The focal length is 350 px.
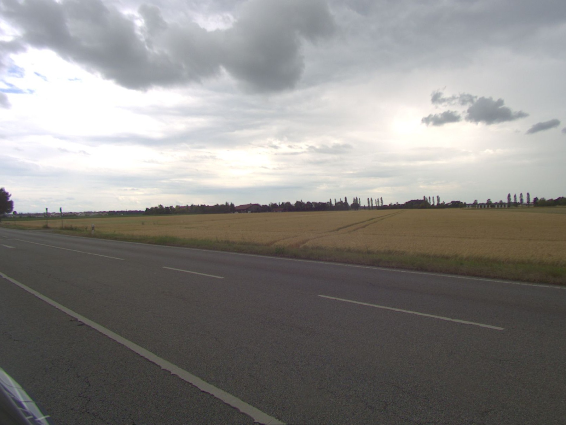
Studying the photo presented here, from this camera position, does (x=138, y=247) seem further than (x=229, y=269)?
Yes

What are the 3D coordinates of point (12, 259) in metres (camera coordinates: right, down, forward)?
(-10.06, 1.70, 13.48)

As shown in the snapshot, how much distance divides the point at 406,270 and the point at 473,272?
1.66 m

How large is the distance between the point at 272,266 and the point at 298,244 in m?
9.00

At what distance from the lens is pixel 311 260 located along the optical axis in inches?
472

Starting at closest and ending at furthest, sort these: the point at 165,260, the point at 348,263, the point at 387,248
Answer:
the point at 348,263
the point at 165,260
the point at 387,248

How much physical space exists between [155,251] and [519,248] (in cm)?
1514

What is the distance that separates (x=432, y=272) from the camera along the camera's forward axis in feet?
30.0

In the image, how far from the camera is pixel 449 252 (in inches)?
513

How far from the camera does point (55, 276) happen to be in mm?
9397

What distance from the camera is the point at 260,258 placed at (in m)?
12.8

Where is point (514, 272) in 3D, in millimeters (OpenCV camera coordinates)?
(5443, 1366, 8148)

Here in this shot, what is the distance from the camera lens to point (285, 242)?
19.5 meters

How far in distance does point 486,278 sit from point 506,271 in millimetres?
663

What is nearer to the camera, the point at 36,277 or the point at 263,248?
the point at 36,277

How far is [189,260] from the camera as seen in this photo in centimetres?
1268

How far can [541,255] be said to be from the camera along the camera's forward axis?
37.2 ft

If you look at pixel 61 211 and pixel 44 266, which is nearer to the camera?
pixel 44 266

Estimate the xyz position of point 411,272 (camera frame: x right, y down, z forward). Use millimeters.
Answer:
(3389, 1532, 9185)

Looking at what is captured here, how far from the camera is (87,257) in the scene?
45.4 feet

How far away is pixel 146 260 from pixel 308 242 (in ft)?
35.3

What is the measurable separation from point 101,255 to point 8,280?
591cm

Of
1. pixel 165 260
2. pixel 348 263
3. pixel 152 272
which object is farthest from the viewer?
pixel 165 260
